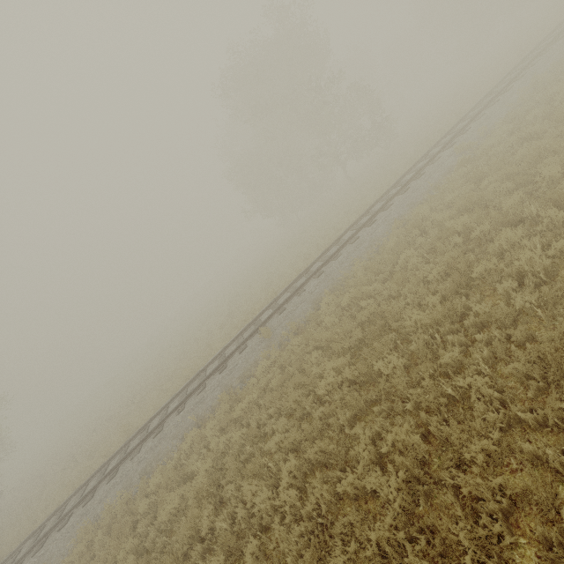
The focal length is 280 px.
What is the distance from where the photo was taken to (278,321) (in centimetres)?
1244

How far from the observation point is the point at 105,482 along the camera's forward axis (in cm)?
1181

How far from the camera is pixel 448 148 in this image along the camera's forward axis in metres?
14.6

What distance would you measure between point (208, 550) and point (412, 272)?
855cm

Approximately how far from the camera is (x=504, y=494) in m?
3.54

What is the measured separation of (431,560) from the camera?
355 cm

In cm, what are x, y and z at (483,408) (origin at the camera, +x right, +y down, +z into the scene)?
(298, 187, 418)

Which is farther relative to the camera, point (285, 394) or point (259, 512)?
point (285, 394)

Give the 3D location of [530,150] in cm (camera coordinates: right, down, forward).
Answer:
(781, -413, 884)

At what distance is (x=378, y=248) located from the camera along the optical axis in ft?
38.8

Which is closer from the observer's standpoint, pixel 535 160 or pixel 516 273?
pixel 516 273

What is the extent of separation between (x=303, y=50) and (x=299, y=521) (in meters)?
35.0

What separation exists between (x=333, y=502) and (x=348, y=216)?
670 inches

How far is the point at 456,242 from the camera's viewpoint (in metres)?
7.98

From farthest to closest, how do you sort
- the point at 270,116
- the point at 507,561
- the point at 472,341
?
the point at 270,116 → the point at 472,341 → the point at 507,561

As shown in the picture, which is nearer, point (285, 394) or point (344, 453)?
point (344, 453)

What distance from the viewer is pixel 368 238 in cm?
1295

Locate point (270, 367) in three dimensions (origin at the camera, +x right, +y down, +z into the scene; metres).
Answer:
(-0.43, 3.14, 10.30)

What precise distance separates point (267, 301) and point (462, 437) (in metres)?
13.9

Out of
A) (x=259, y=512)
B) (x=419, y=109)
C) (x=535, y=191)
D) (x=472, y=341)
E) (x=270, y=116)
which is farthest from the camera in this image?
(x=419, y=109)

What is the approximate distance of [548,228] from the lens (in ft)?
20.2
